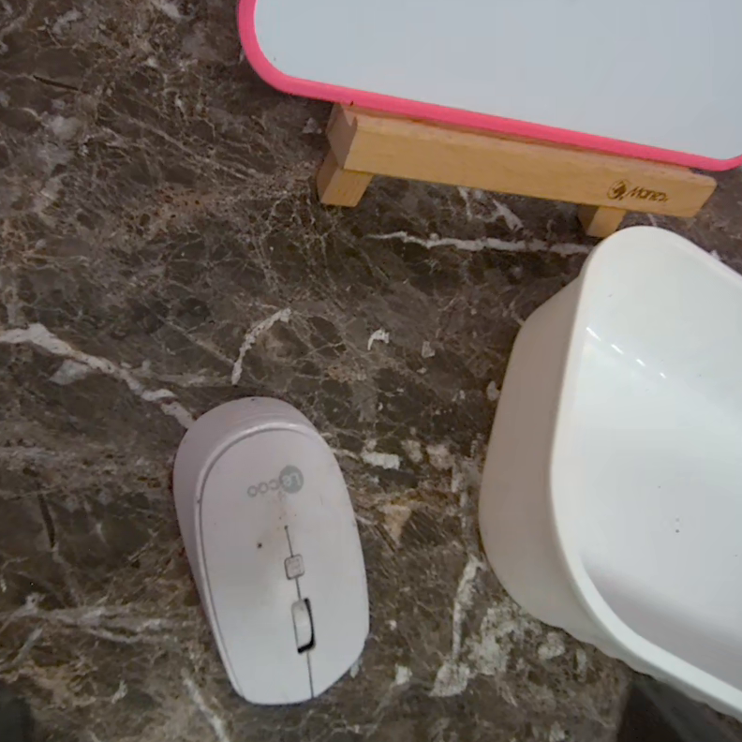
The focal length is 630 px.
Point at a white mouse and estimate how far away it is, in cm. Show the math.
Location: (273, 548)
Edges: (192, 574), (356, 524)
Apparent size = √((356 - 192)² + (574 - 524)²) = 171 px
Real size ≈ 5.8 cm
Distance = focal length × real size / apparent size = 630 × 5.8 / 171 = 21.4 cm
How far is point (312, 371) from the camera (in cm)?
26.3
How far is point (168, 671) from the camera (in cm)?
21.1
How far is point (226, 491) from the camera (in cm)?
20.6
